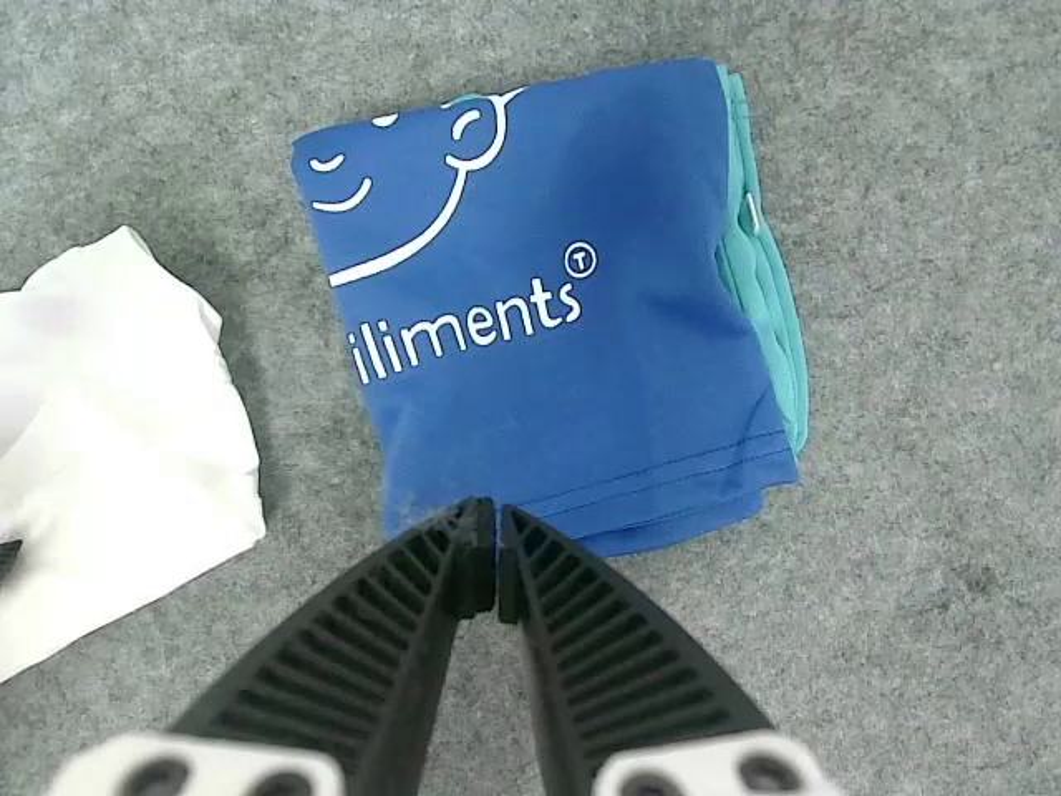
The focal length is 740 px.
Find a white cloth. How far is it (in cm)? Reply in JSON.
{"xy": [130, 456], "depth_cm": 28.5}
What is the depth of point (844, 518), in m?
0.310
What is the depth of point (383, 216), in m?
0.255
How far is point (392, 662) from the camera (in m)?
0.094
